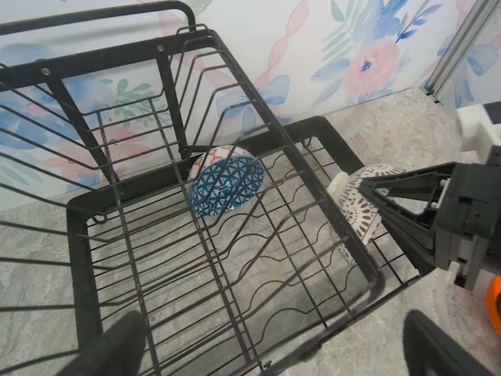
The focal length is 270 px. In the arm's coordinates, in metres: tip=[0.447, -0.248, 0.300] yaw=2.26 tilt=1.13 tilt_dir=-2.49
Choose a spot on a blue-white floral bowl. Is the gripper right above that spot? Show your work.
Blue-white floral bowl: at (229, 179)
Where the gripper would land: (252, 374)
Error right in the image ≈ -0.042 m
Error up in the image ≈ 0.195 m
Image right, in the arm's axes = (cos(yaw), sin(yaw)) = (cos(2.26), sin(2.26)) = (-0.636, 0.772)
Image up, in the arm's axes = (-sin(yaw), cos(yaw)) = (-0.772, -0.636)
Move = error right × image right + error up × image up = -0.042 × (-0.636, 0.772) + 0.195 × (-0.772, -0.636) = (-0.124, -0.156) m
Goal = tip + move = (0.447, -0.248) + (-0.124, -0.156) = (0.323, -0.404) m
Distance to move = √((-0.124)² + (-0.156)²) = 0.199 m
Lined up (within 0.02 m)? 0.199 ≥ 0.02, so no
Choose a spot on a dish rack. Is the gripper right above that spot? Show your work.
Dish rack: at (91, 293)
Where the gripper would land: (252, 374)
Error right in the image ≈ -0.194 m
Error up in the image ≈ 0.073 m
Image right, in the arm's axes = (cos(yaw), sin(yaw)) = (cos(2.26), sin(2.26)) = (-0.636, 0.772)
Image up, in the arm's axes = (-sin(yaw), cos(yaw)) = (-0.772, -0.636)
Move = error right × image right + error up × image up = -0.194 × (-0.636, 0.772) + 0.073 × (-0.772, -0.636) = (0.067, -0.196) m
Goal = tip + move = (0.447, -0.248) + (0.067, -0.196) = (0.514, -0.444) m
Distance to move = √(0.067² + (-0.196)²) = 0.207 m
Lined up (within 0.02 m)? 0.207 ≥ 0.02, so no
